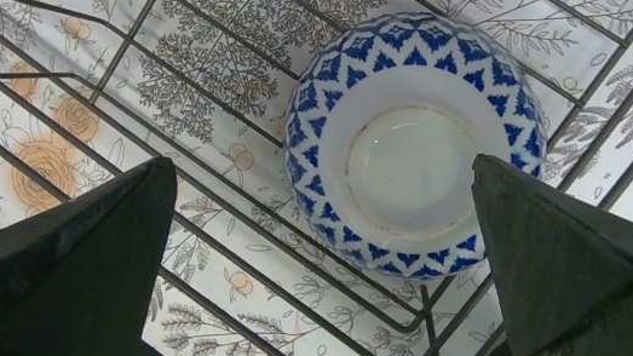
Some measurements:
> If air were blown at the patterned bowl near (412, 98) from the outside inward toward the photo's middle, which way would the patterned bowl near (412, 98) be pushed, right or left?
Left.
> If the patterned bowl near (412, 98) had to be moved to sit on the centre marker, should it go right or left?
Left.
